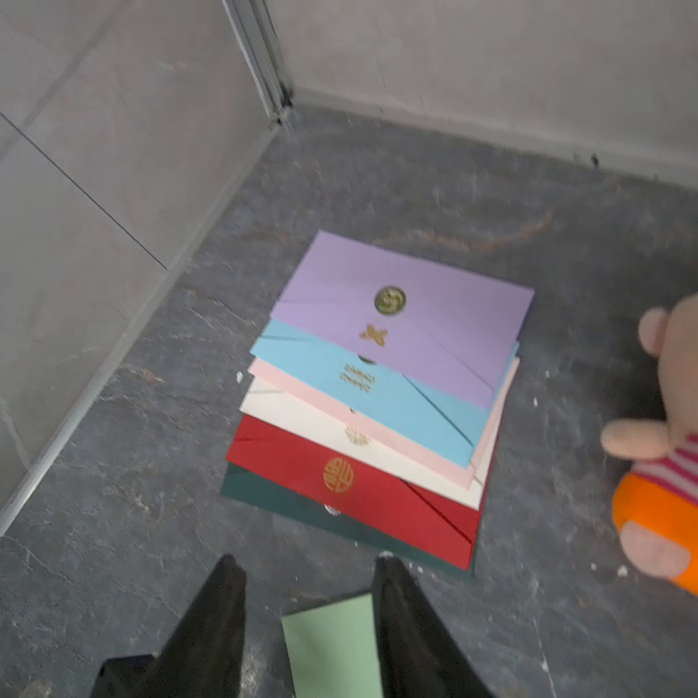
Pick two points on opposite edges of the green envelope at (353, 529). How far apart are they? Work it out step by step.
Actual size ≈ 21.4 cm
Edge pixels: (225, 478), (472, 577)
Size in pixels = √((472 − 225)² + (577 − 478)²) = 266 px
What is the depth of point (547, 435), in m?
0.298
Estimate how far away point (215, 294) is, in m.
0.439
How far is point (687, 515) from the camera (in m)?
0.213
